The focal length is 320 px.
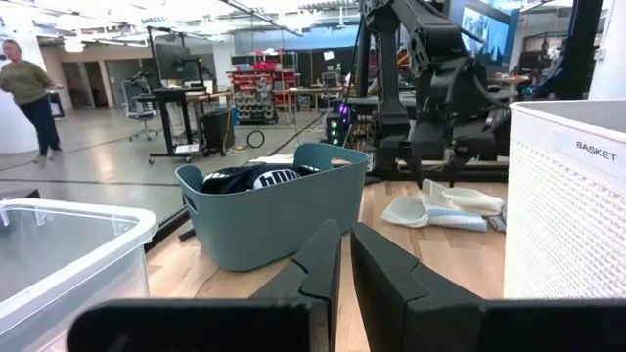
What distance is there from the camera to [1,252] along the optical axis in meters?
0.285

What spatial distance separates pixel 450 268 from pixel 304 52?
4452 millimetres

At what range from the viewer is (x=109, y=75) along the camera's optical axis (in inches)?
177.63

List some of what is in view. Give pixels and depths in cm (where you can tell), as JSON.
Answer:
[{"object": "person", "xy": [29, 93]}, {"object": "teal basket", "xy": [265, 220], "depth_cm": 35.6}]

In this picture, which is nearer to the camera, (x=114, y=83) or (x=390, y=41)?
(x=390, y=41)

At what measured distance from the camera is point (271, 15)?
439.4cm

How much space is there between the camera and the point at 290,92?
443.5cm

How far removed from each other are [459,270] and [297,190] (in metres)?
0.209

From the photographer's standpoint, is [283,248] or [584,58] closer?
[283,248]

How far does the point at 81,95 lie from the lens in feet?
14.880

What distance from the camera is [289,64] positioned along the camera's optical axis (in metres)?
4.450

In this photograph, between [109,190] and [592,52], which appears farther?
[109,190]

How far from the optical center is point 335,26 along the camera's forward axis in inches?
174.93

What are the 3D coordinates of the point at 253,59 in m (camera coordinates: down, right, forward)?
(-1.670, -0.863, 4.409)

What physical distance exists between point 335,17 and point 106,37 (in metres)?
3.209

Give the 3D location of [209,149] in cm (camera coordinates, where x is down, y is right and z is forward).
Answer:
(-32.1, -114.7, 343.0)

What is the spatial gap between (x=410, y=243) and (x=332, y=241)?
360 millimetres

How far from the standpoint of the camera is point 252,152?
316.4cm
